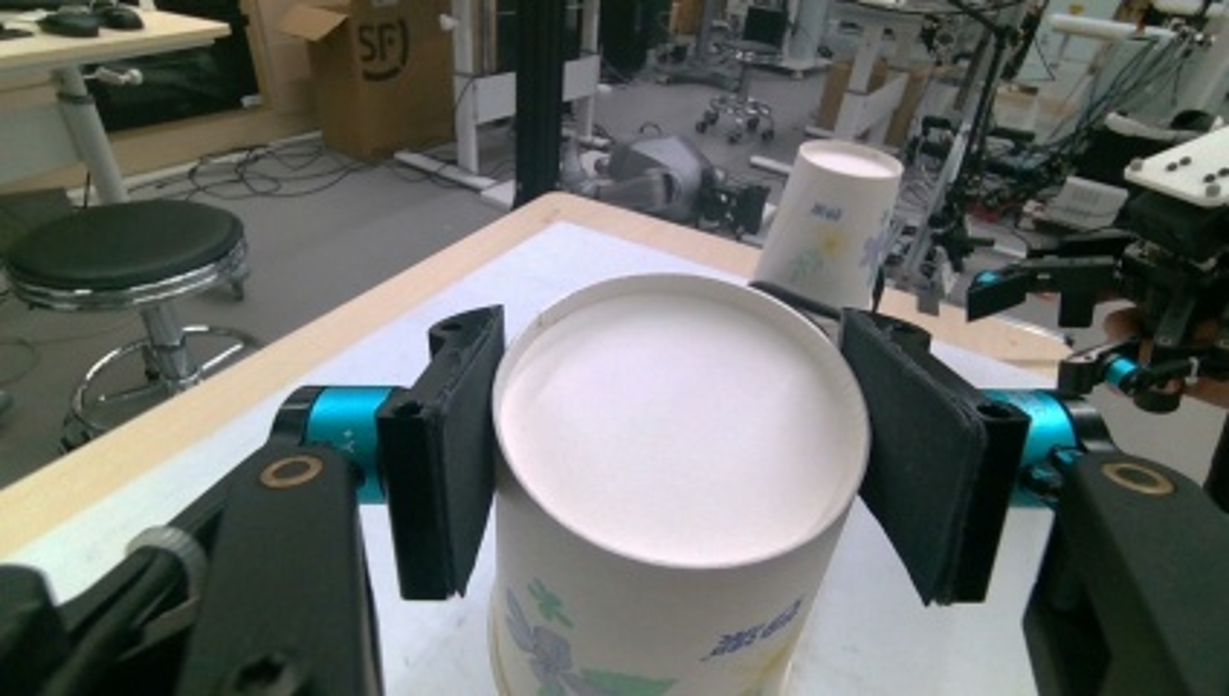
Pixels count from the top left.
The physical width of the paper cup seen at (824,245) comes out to 6 centimetres.
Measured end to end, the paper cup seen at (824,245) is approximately 9 centimetres.
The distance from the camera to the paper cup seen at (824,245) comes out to 32 centimetres.
